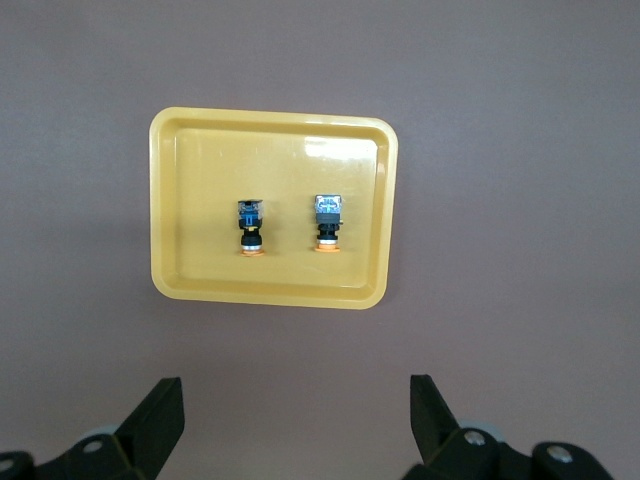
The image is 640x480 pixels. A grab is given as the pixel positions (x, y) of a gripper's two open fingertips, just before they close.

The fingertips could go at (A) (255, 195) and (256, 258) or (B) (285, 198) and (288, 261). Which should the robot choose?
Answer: A

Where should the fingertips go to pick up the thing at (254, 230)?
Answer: [[235, 227], [271, 227]]

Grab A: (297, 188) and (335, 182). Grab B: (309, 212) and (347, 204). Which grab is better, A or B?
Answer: B

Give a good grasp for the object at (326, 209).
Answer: [[309, 222], [346, 222]]

